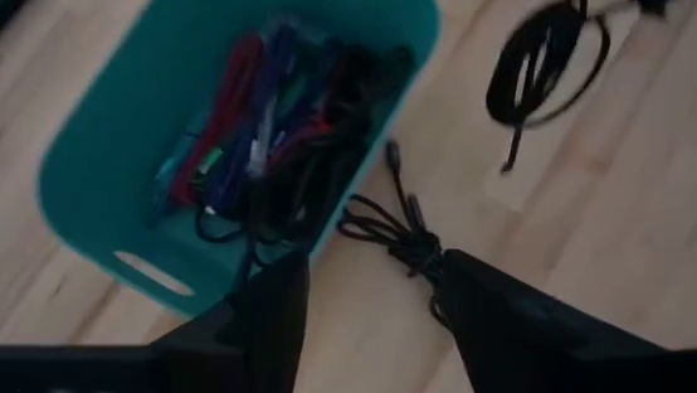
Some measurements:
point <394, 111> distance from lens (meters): 0.31
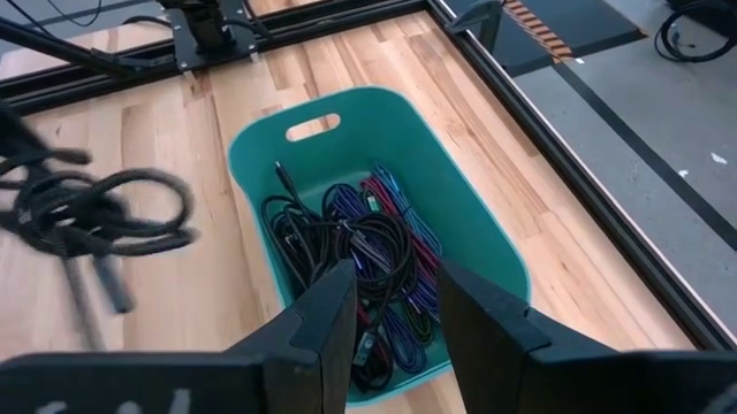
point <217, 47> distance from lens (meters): 0.60
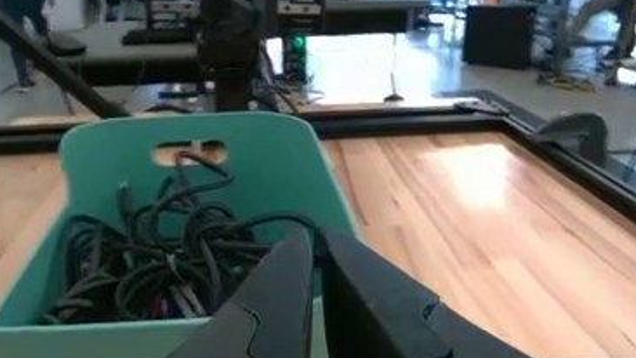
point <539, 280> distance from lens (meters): 0.46
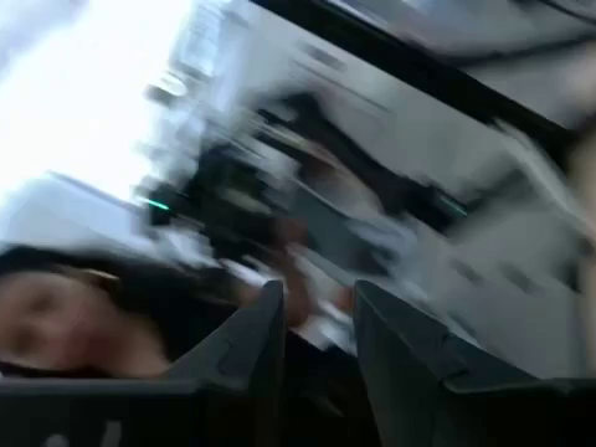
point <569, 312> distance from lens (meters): 0.47
